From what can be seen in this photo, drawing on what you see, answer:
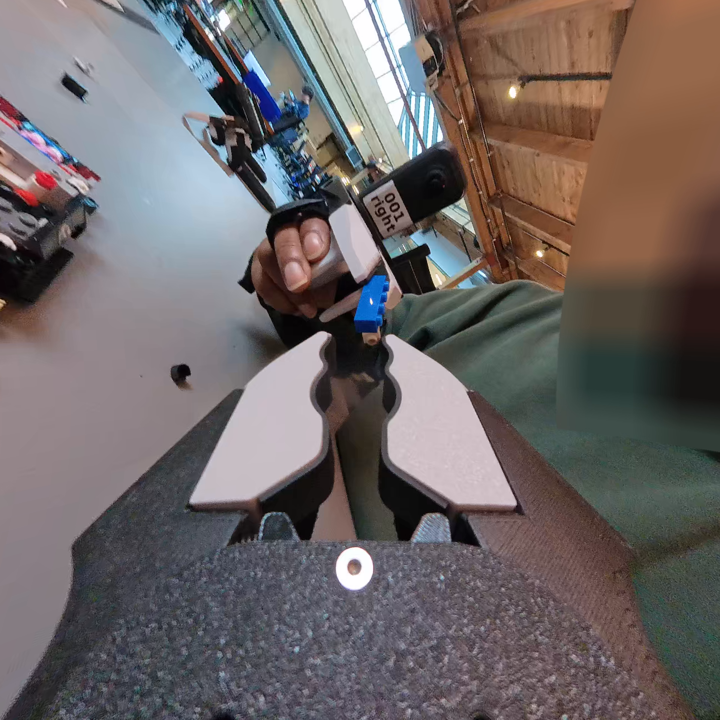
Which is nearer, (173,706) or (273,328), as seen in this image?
(173,706)

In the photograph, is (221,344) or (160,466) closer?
(160,466)

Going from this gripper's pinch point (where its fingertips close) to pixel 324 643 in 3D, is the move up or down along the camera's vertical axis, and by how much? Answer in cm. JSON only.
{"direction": "down", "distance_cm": 4.8}

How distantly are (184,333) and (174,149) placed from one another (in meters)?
0.339

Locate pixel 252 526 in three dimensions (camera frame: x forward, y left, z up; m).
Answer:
(0.062, 0.022, -0.034)

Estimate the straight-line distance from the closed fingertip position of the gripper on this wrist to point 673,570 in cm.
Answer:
23.0

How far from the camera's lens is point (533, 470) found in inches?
2.75

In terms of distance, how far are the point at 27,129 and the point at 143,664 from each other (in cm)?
25.4

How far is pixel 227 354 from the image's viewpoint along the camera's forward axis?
23.7cm

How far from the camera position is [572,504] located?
6.3 centimetres

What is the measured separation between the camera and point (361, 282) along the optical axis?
5.85 inches

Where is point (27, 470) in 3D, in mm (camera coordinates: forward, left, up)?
(102, 112, -37)

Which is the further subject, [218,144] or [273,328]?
[218,144]

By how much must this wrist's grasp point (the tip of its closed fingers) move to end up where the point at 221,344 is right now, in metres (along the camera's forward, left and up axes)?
(0.094, 0.108, 0.002)

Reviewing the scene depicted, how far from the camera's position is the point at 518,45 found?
3250 mm

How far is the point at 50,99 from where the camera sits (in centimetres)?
22.8

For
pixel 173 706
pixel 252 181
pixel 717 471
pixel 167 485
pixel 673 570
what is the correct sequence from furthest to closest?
pixel 252 181 > pixel 717 471 > pixel 673 570 > pixel 167 485 > pixel 173 706

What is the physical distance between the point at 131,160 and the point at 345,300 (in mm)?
261

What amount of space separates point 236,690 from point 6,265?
0.157 metres

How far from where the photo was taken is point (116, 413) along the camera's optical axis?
13.8 centimetres

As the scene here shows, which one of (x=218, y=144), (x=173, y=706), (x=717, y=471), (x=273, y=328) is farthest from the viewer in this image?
(x=218, y=144)

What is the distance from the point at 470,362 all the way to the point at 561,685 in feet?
1.016

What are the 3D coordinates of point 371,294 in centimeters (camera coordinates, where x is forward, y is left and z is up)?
(14.2, -0.5, 3.1)

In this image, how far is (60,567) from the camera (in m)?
0.096

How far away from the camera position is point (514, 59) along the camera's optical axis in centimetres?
340.0

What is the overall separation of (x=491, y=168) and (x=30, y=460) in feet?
20.146

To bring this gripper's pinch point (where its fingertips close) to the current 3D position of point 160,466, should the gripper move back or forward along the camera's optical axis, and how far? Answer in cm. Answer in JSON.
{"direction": "back", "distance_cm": 7.4}
